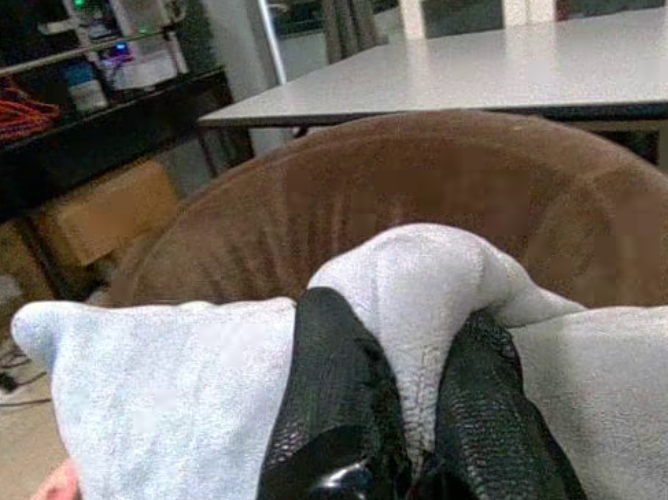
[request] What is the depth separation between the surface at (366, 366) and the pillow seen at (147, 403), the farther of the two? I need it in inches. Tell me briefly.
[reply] Roughly 1.9in.
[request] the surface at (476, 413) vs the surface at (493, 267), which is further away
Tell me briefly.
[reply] The surface at (493, 267), I'd say.
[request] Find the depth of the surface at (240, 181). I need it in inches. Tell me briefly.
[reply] 35.4in, roughly.
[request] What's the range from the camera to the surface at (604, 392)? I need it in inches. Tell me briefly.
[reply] 3.5in from the camera.
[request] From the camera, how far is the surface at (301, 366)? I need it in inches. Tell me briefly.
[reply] Somewhere near 2.8in.
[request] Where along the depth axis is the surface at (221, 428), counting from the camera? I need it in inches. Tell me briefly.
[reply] Roughly 4.0in.
